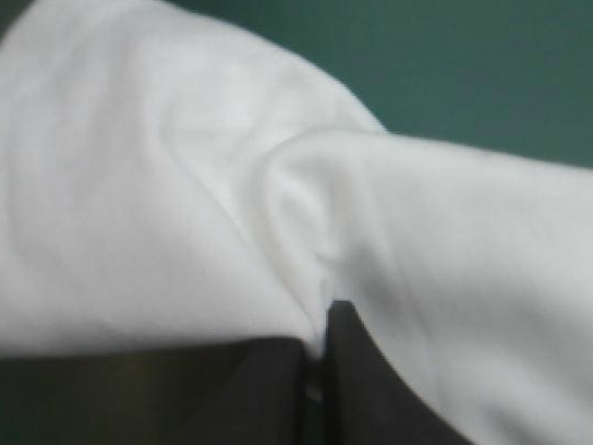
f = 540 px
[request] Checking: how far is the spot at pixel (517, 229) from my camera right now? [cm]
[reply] 11.8 centimetres
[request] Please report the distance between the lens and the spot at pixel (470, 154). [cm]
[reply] 12.5 centimetres
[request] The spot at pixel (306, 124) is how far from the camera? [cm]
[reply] 12.8 centimetres
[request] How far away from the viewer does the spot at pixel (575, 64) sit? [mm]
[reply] 142 millimetres
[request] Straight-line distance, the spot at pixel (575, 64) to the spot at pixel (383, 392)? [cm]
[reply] 11.0 centimetres
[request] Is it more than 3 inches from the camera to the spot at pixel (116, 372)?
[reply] Yep
